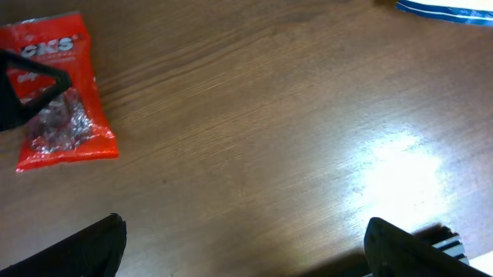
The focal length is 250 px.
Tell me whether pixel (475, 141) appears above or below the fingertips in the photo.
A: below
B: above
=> B
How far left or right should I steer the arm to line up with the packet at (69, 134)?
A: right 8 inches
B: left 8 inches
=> B
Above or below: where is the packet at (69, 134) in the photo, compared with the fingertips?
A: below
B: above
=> B
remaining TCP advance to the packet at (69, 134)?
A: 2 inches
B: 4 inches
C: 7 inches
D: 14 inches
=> C
